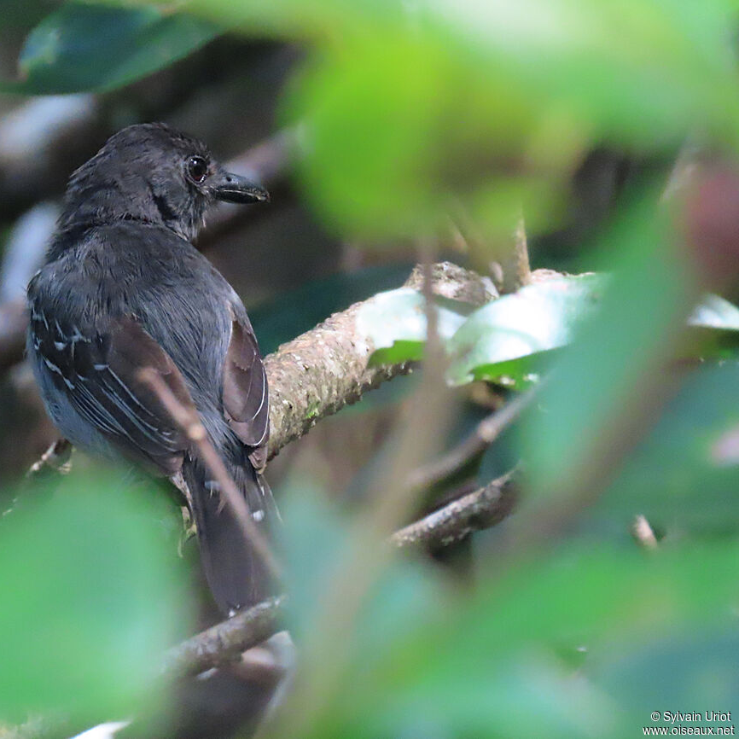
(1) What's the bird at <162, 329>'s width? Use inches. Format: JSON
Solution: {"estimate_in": 2.3}
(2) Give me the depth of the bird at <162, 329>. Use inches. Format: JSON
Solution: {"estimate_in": 16.9}
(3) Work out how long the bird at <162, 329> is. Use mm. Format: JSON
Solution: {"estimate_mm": 130}
